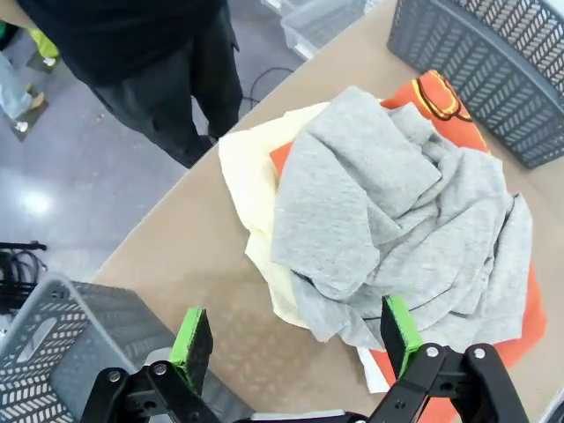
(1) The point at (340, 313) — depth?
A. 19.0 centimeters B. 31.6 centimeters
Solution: A
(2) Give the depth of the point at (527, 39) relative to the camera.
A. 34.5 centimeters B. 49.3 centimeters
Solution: A
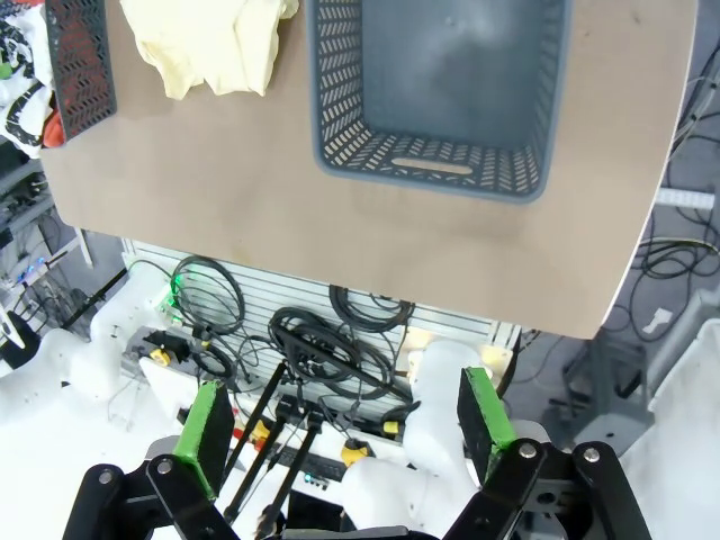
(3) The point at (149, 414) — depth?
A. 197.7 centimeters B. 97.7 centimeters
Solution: A
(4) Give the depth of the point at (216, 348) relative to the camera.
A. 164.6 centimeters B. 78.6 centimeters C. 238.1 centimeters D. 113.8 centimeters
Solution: D
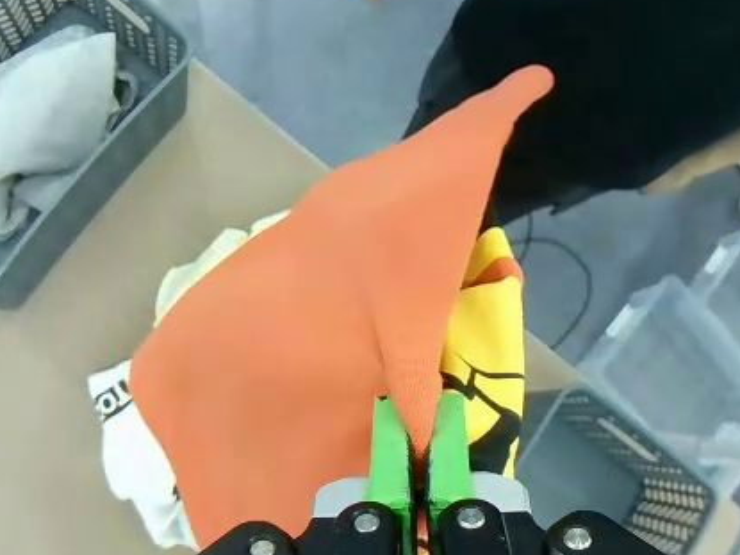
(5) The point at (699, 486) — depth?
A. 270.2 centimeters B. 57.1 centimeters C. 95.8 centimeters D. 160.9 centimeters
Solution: B
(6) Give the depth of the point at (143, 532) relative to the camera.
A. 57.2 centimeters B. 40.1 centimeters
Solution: A
